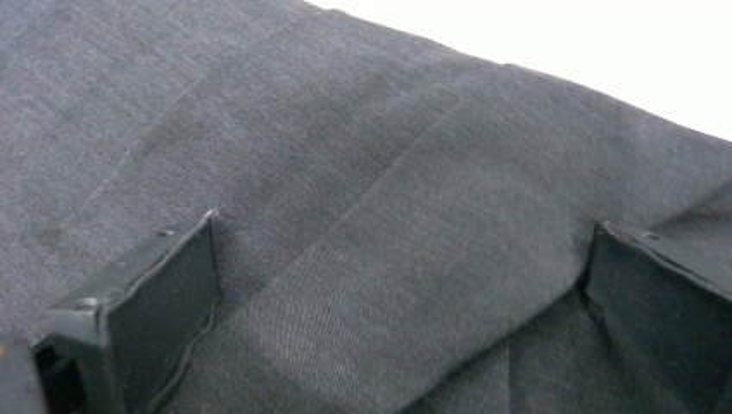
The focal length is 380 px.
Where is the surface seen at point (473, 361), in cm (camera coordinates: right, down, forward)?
(2.5, 3.6, 8.7)

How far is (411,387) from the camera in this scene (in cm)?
8.3

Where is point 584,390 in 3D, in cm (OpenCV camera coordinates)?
(4.9, 4.1, 8.3)

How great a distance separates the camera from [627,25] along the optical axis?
135mm

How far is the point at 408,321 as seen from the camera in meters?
0.085

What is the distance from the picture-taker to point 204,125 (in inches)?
4.28

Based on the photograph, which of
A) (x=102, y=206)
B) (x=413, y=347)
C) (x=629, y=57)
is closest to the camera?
(x=413, y=347)

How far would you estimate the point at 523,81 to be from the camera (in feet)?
0.333

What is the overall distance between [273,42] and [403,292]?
8.9 centimetres

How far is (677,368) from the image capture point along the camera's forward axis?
0.066 m

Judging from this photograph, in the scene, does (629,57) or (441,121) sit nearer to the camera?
(441,121)

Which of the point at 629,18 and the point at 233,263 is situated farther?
the point at 629,18

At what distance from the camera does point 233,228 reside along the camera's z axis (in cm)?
9.7

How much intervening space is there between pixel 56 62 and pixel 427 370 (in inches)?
6.54

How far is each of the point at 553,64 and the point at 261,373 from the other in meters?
0.136

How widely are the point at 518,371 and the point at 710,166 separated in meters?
0.069

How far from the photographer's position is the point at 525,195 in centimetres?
9.2
